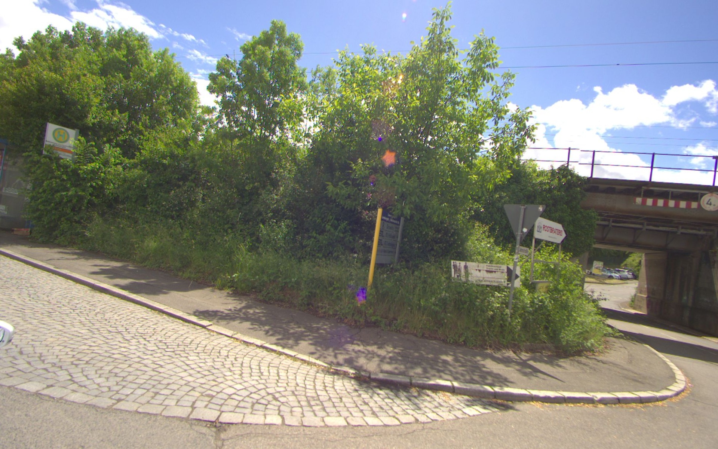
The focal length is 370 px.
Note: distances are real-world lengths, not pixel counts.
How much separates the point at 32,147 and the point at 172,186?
4.19 metres

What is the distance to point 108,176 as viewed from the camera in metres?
11.3

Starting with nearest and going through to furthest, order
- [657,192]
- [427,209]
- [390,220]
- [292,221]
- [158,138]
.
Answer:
[390,220], [427,209], [292,221], [158,138], [657,192]

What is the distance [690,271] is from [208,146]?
2671cm

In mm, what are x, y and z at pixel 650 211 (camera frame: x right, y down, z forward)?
(11940, -922, 15172)

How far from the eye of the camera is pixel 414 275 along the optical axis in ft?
27.5

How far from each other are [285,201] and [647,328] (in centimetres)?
1794

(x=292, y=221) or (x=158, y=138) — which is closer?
(x=292, y=221)

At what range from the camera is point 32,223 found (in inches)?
489

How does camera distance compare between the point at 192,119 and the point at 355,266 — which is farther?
the point at 192,119

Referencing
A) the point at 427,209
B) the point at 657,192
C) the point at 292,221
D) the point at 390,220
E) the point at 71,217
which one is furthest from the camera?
the point at 657,192

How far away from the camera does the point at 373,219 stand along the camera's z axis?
8908mm

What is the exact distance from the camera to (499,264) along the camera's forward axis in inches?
382

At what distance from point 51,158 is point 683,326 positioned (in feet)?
101

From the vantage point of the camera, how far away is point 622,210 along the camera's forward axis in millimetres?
15495

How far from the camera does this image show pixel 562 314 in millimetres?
7614

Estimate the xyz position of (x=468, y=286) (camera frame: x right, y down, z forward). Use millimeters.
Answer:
(2129, 991, 7325)

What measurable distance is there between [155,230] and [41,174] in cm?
411

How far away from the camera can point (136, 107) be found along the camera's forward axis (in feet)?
45.9

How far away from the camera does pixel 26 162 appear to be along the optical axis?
11.5m

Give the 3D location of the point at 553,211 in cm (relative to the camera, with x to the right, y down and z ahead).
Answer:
(747, -85, 1427)

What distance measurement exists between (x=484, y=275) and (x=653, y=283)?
86.8 ft

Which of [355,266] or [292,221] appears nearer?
[355,266]
